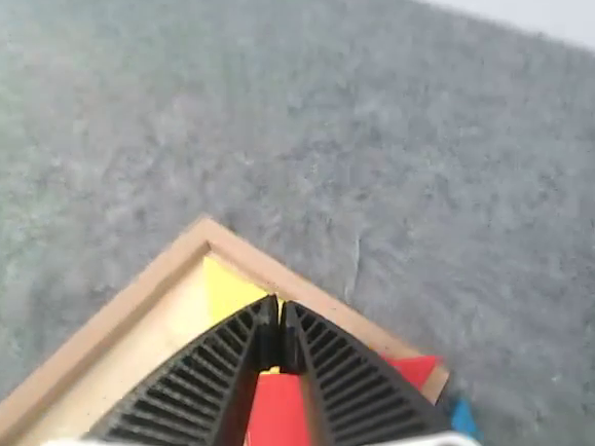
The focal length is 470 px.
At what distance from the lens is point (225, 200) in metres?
0.216

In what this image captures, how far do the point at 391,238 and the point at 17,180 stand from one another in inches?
6.89

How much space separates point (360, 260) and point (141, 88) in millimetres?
151

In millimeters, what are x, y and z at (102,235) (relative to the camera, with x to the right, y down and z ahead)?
(-86, 6, 205)

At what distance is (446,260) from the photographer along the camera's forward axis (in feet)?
0.669

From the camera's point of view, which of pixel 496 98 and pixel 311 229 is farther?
pixel 496 98

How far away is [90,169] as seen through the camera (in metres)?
0.223

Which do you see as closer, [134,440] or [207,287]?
[134,440]

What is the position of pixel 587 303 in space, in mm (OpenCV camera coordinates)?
(121, 34, 196)

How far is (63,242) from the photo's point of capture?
204 mm

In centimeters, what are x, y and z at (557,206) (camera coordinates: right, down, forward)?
(12.2, -0.8, 22.0)

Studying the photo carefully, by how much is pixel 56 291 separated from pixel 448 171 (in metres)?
0.185

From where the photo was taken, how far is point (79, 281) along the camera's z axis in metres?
0.196

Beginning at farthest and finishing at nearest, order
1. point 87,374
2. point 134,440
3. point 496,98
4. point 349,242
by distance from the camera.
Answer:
point 496,98 → point 349,242 → point 87,374 → point 134,440

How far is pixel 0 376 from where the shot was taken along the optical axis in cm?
17.6

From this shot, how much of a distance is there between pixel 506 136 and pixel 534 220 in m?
0.050

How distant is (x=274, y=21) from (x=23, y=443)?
0.814 ft

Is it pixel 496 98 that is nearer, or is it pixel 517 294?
pixel 517 294

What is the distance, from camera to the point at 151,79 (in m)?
0.256

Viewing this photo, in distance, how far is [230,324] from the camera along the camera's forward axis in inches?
4.43

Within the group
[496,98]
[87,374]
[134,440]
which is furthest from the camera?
[496,98]

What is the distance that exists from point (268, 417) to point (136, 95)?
0.177 meters

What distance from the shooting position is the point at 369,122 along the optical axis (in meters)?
0.243
